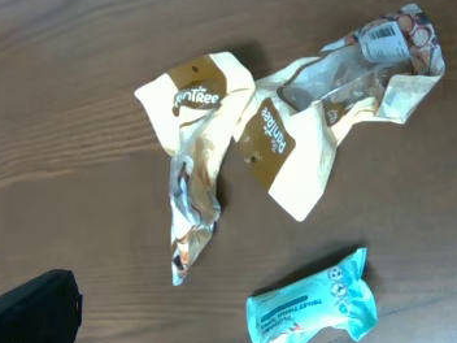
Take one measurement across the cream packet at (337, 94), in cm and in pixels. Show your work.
True span ~ 22.0 cm
Edge pixels: (255, 173), (424, 13)
Span in pixels = sqrt((424 - 255)**2 + (173 - 13)**2) = 233 px
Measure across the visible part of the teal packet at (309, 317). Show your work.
True span ~ 10.7 cm
Edge pixels: (254, 342), (369, 291)
Span in pixels = sqrt((369 - 254)**2 + (342 - 291)**2) = 126 px
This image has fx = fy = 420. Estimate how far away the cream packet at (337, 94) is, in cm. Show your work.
Depth = focal length * true span / span in pixels = 420 * 22.0 / 233 = 39.7 cm
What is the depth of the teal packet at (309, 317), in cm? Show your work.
Depth = focal length * true span / span in pixels = 420 * 10.7 / 126 = 35.7 cm
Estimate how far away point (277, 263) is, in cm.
40.6
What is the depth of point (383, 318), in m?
0.365
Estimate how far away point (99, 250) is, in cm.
47.5
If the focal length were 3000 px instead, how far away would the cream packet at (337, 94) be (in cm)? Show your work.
Depth = focal length * true span / span in pixels = 3000 * 22.0 / 233 = 283.3 cm
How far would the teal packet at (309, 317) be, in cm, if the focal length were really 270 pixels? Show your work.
Depth = focal length * true span / span in pixels = 270 * 10.7 / 126 = 22.9 cm
